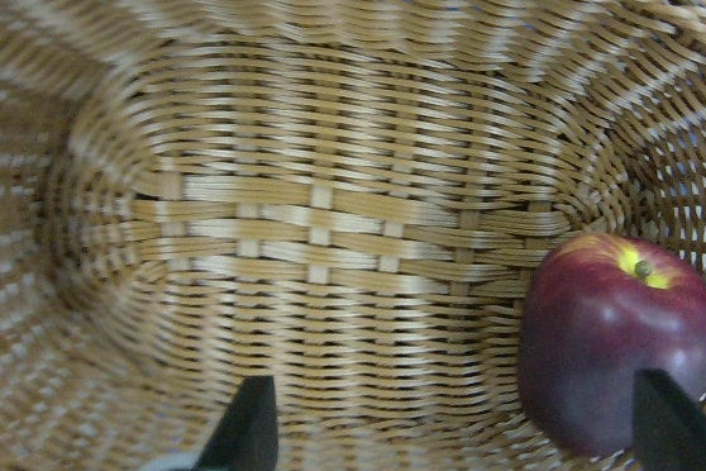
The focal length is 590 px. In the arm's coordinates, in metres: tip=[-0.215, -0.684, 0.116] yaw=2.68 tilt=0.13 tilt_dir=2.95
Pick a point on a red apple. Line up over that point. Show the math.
Red apple: at (616, 307)
Going straight down, the gripper lands at: (404, 283)
Error right in the image: about 0.068 m
Error up in the image: about 0.006 m (measured in the arm's xy plane; from this camera angle, the point appears below the landing spot)
Image right, in the arm's axes = (cos(yaw), sin(yaw)) = (cos(2.68), sin(2.68)) = (-0.895, 0.445)
Image up, in the arm's axes = (-sin(yaw), cos(yaw)) = (-0.445, -0.895)
Move = error right * image right + error up * image up = 0.068 * (-0.895, 0.445) + 0.006 * (-0.445, -0.895) = (-0.064, 0.025) m
Target = tip + move = (-0.215, -0.684) + (-0.064, 0.025) = (-0.279, -0.659) m
Distance to move = sqrt((-0.064)^2 + 0.025^2) = 0.069 m
Lined up to begin with (within 0.02 m)? 0.069 >= 0.02, so no
